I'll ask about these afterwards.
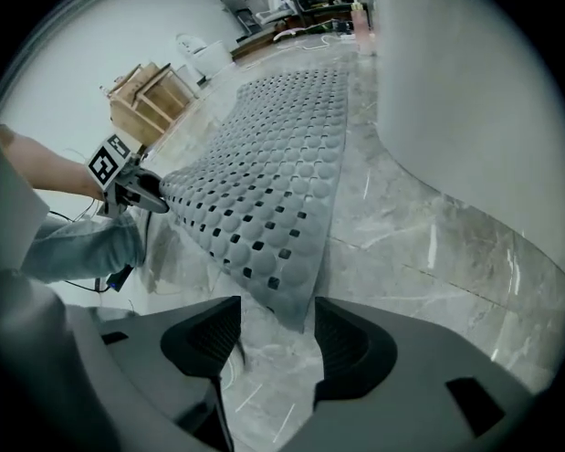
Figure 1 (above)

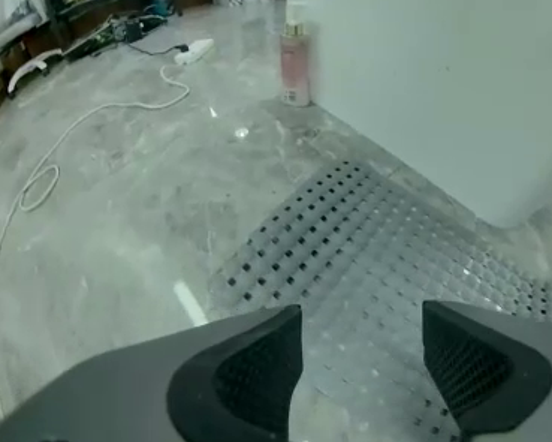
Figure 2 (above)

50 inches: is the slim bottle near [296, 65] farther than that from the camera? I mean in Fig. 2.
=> no
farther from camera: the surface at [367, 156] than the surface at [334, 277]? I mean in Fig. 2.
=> yes
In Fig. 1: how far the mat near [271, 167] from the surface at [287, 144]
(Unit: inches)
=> It's about 1.7 inches.
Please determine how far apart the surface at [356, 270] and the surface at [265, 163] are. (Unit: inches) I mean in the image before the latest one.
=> That's roughly 6.5 inches.
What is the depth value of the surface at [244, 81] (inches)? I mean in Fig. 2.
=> Roughly 27.1 inches from the viewpoint.
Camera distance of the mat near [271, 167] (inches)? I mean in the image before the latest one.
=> Maybe 6.5 inches.
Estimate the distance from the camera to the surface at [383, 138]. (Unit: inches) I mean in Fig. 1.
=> It's about 6.1 inches away.
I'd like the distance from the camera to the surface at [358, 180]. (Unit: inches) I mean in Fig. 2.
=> The surface at [358, 180] sits about 16.7 inches away.
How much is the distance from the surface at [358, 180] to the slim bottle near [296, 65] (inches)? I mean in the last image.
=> I'd say 13.1 inches.
